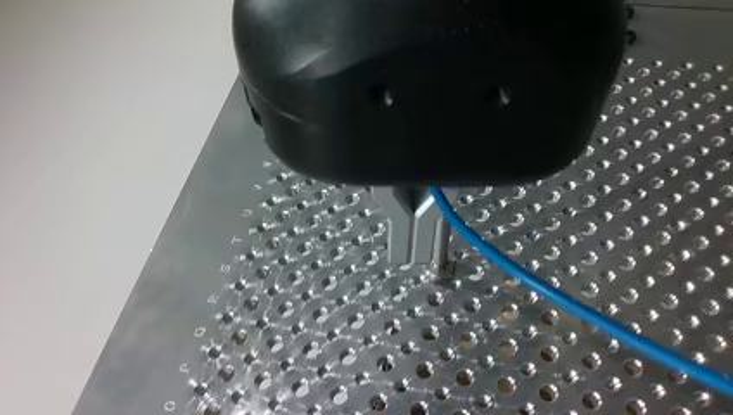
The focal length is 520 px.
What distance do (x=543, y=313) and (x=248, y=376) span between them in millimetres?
158

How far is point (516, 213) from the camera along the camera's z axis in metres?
0.314

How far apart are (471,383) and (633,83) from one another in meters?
0.243

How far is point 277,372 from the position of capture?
27.1 cm

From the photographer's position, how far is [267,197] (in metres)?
0.333

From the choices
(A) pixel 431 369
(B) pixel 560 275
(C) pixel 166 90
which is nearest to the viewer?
(A) pixel 431 369

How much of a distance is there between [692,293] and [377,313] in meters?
0.166

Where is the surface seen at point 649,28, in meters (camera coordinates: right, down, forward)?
(0.208, -0.147, 0.395)

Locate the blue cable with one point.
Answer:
[571,306]

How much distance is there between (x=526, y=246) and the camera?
0.300 m

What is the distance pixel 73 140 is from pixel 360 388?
28.1cm

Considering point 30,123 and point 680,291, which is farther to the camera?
point 30,123

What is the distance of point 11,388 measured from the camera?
279 millimetres

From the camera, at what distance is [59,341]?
29.2 centimetres

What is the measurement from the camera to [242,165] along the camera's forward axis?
350 mm

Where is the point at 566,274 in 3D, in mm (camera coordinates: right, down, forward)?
(107, 28, 290)

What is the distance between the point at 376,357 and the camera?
0.272m

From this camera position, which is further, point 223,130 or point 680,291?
point 223,130
